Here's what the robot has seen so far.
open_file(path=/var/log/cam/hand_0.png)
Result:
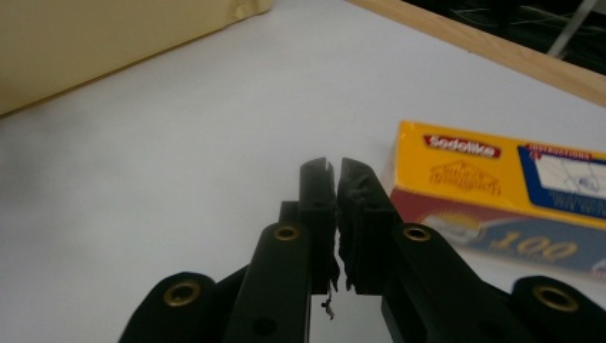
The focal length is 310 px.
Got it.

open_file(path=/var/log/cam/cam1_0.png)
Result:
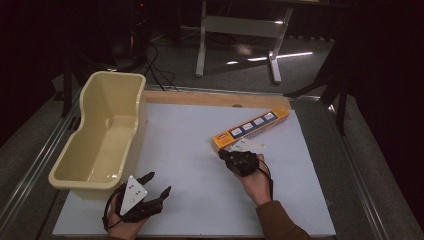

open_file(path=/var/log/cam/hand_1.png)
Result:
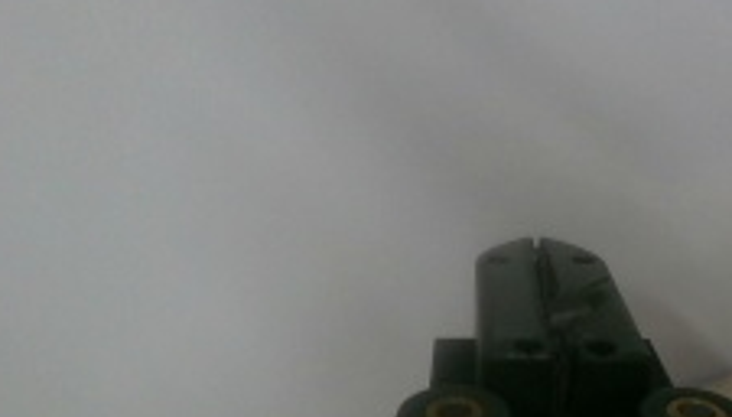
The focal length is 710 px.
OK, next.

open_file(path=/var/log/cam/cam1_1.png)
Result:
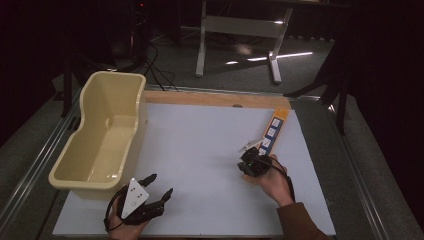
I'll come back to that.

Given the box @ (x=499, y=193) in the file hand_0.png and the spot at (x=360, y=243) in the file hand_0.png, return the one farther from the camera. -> Looks like the box @ (x=499, y=193) in the file hand_0.png.
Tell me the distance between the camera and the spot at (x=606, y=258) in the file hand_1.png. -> About 14.7 cm from the camera.
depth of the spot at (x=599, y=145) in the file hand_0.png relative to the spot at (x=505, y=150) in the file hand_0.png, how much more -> Something like 7.7 cm.
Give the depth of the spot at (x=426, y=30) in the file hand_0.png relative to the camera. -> It's roughly 37.3 cm from the lens.
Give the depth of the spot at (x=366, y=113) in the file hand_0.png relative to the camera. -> Depth: 26.9 cm.
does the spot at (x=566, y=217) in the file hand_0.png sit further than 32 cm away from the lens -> No.
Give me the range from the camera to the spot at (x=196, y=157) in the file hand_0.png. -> 23.8 cm or so.
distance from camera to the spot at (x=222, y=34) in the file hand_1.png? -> Estimated at 17.0 cm.
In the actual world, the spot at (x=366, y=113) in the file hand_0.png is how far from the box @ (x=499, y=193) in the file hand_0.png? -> Straight line: 13.6 cm.
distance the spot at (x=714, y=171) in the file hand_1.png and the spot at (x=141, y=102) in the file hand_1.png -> roughly 12.8 cm
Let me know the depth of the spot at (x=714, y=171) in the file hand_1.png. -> About 14.9 cm from the camera.
